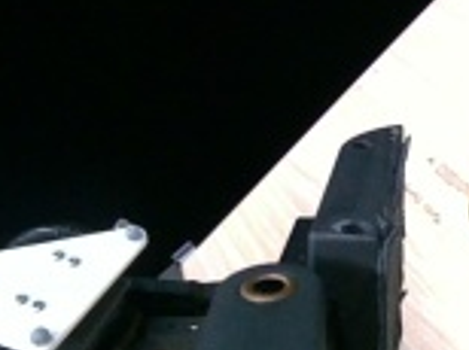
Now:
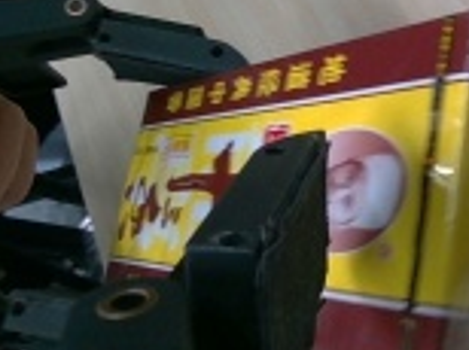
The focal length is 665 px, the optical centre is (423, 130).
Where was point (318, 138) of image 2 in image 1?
moved
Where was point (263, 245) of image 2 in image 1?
on the gripper
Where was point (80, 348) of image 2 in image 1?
on the gripper
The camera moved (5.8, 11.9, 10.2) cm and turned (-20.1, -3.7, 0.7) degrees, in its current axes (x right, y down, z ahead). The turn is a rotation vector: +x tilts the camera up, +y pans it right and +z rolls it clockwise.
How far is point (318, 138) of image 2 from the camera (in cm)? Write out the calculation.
In image 1: it moved, so can't triangulate
Estimated depth ≈ 9.2 cm
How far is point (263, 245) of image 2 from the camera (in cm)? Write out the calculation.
In image 1: it moves with the camera, so can't triangulate
Estimated depth ≈ 6.6 cm
